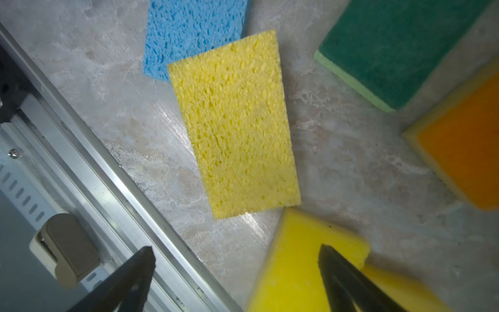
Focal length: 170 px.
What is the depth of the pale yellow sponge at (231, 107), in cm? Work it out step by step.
True size ~ 11.9 cm
Opposite edges: (221, 47), (251, 211)
Size in the image = sqrt((251 - 221)**2 + (211 - 47)**2) = 167 px
Depth = focal length * true size / size in the image = 170 * 11.9 / 167 = 12.1 cm
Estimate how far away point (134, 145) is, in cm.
17.1
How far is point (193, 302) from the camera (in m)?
0.191
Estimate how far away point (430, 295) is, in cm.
13.9
